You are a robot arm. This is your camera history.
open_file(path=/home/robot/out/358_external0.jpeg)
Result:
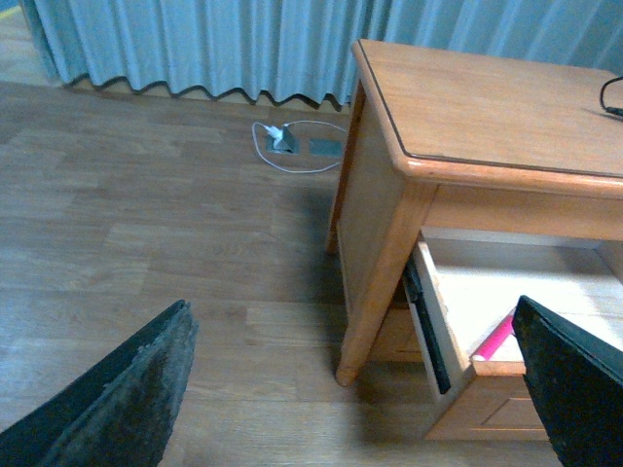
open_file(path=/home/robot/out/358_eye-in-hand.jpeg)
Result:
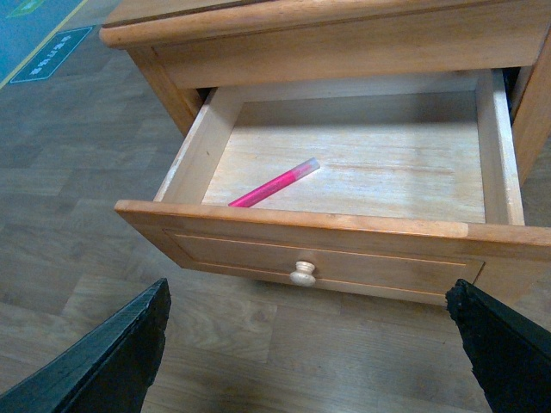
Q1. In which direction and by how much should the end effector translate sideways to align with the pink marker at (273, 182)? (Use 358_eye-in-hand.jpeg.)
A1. Close to 1.3 centimetres to the left.

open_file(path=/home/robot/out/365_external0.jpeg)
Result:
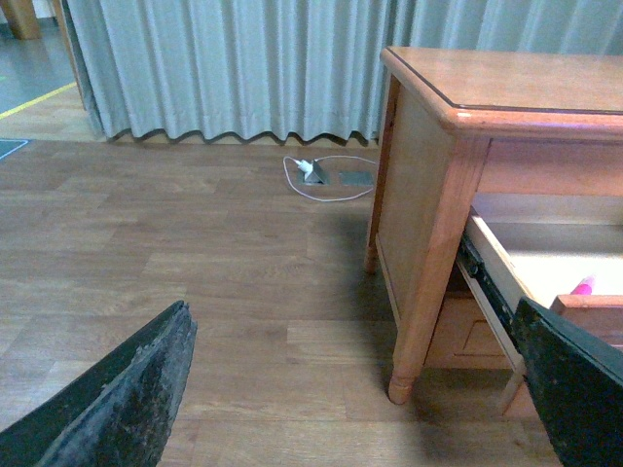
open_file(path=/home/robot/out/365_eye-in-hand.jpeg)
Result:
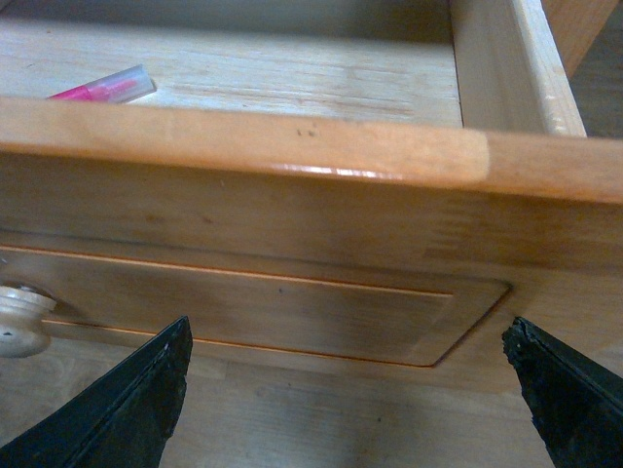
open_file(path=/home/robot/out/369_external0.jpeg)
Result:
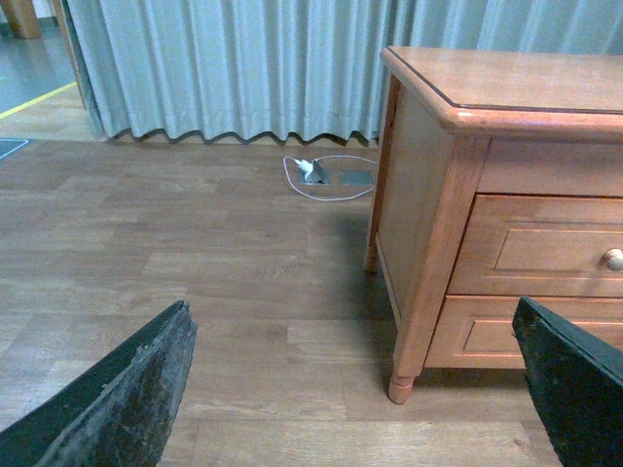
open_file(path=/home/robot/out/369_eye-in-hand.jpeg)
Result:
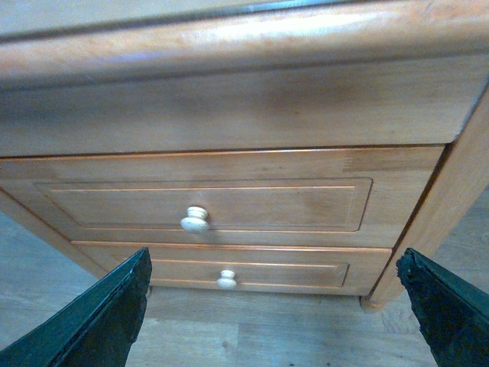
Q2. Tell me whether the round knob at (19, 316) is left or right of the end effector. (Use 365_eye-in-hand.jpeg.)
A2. It's left for the round knob at (19, 316).

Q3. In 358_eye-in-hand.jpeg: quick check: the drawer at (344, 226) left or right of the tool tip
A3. It's right for the drawer at (344, 226).

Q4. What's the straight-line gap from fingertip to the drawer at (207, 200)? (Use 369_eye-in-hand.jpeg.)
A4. 16.5 centimetres away.

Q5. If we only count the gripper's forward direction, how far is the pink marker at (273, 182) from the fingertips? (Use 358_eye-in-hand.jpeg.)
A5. 30.7 centimetres along the approach axis.

